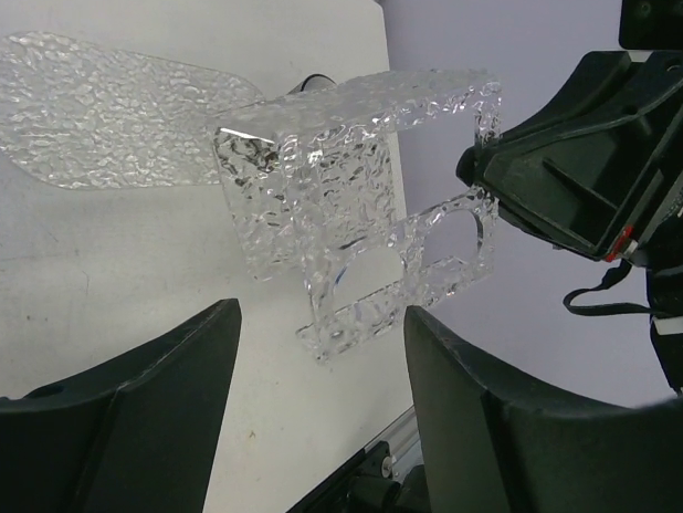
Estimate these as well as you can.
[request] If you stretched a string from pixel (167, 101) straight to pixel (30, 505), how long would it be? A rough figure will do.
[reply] Approximately 41 centimeters.
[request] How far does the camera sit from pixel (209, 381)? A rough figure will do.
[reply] Approximately 12 centimeters.
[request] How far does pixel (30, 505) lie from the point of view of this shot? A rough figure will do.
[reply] Approximately 5 centimeters.
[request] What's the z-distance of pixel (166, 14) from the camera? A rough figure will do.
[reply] Approximately 41 centimeters.
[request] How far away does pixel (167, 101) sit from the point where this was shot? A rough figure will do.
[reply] Approximately 40 centimeters.
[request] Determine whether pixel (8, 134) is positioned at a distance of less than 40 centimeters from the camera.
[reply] Yes.
